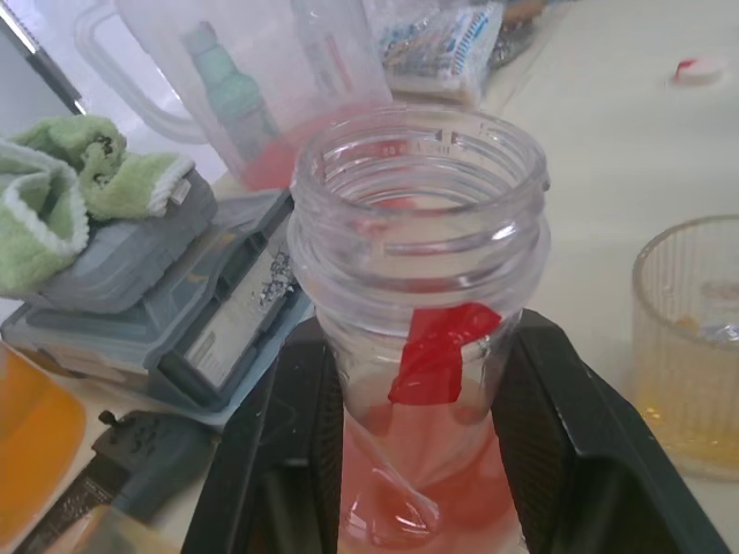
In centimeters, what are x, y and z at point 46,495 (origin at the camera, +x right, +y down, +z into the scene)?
(-24.1, 16.2, 33.7)

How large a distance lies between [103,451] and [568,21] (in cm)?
70.8

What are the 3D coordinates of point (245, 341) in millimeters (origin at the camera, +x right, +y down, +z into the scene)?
(-85, 43, 314)

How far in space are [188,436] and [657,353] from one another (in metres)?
0.270

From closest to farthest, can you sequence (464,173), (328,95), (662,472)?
(662,472), (464,173), (328,95)

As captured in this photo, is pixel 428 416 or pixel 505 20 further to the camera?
pixel 505 20

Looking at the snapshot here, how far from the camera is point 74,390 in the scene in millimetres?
395

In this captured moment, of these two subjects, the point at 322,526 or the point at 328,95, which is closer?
the point at 322,526

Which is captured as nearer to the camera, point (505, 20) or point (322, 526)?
point (322, 526)

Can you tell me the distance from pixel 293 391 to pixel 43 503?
386 millimetres

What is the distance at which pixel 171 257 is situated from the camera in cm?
31.7

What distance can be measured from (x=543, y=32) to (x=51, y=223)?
0.612 metres

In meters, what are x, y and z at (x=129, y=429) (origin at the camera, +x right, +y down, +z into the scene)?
(-0.169, 0.107, 0.319)

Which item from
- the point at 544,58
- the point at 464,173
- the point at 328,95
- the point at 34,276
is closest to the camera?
the point at 464,173

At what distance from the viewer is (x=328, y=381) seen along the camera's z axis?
7.1 cm

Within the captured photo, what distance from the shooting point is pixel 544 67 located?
0.533 m

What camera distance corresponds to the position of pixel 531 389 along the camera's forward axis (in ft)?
0.218

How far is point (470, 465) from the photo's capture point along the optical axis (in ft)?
0.308

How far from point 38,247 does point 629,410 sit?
0.304 m

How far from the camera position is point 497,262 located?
0.199 feet

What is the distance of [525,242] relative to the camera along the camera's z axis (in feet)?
0.202

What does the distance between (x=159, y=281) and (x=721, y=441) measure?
1.074ft

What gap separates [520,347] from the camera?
0.073 m
